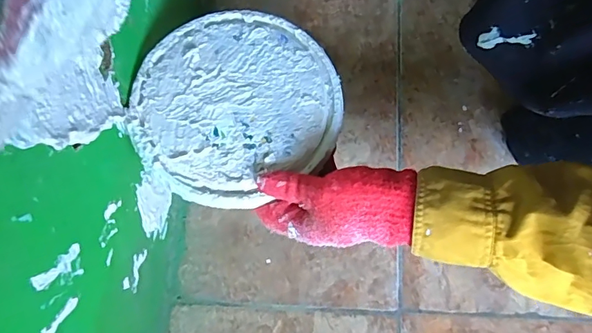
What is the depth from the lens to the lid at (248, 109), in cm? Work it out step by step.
Edge pixels: (128, 109), (344, 109)
Real span across the view ≈ 18.6 cm
Apparent span = 344 - 128 = 216 px
Focal length ≈ 470 px
Distance from the camera = focal length × real span / apparent span = 470 × 18.6 / 216 = 40.5 cm
